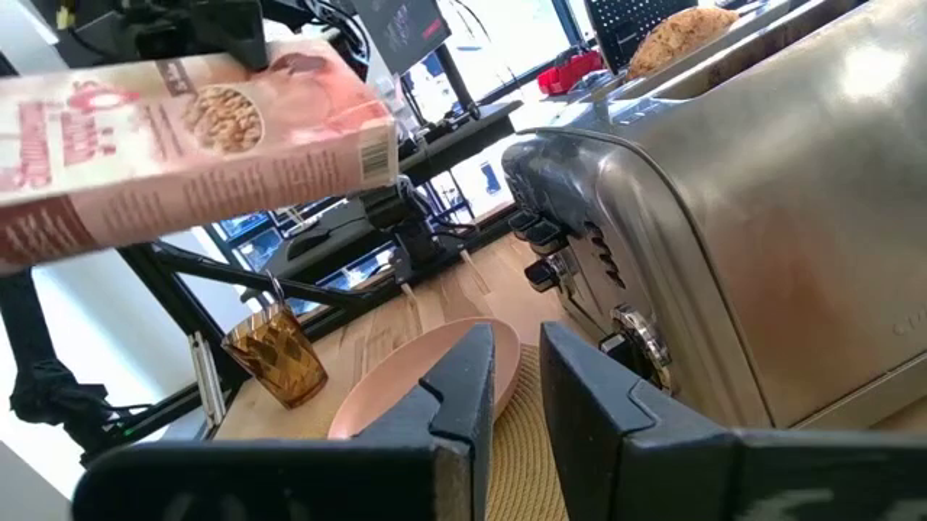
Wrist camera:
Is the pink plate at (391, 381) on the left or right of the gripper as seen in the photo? left
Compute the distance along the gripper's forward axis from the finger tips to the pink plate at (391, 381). 30.2 cm
